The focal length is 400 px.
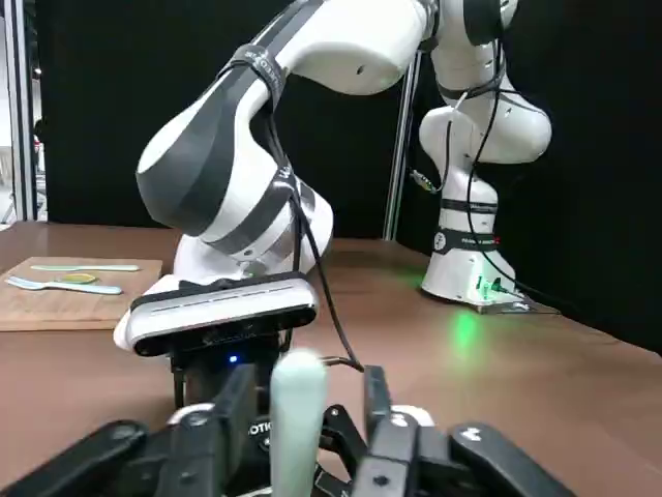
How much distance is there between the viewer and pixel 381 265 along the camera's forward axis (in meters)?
1.07

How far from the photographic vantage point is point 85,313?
537mm

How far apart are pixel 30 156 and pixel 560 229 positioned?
134.7cm

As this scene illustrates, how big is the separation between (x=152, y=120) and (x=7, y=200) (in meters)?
0.45

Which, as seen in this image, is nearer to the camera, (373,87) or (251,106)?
(251,106)

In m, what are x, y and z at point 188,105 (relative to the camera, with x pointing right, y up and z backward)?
(-0.424, 0.439, -1.175)

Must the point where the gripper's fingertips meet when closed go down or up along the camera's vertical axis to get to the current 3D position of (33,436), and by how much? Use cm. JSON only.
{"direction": "down", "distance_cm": 9.8}

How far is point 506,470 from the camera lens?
8.6 centimetres

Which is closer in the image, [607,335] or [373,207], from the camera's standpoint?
[607,335]

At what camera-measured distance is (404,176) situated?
4.698 ft

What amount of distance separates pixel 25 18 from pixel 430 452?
140.2cm

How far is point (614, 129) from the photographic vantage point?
2.351ft

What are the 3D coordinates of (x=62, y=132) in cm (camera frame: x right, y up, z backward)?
(-75.3, 34.1, -110.8)

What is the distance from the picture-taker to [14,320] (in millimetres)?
497

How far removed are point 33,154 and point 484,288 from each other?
1.22m

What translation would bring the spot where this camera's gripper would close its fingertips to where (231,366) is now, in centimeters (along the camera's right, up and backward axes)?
(-5.8, -2.3, -10.6)

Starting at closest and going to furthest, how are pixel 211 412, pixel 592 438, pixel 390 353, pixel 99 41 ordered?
pixel 211 412 < pixel 592 438 < pixel 390 353 < pixel 99 41

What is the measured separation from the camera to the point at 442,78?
2.153 feet

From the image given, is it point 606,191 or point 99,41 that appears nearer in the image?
point 606,191

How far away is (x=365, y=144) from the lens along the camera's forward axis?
54.80 inches

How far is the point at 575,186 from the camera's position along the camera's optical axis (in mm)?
783

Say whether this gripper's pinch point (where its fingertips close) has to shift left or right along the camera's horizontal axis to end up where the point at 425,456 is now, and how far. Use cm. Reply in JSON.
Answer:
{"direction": "right", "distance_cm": 3.1}

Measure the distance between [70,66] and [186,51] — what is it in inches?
12.10

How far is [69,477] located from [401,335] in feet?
1.82

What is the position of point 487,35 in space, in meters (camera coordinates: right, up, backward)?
(0.195, 0.275, -0.502)

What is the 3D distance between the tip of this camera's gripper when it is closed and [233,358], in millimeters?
125

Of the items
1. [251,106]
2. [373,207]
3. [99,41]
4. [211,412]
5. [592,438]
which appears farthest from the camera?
[373,207]
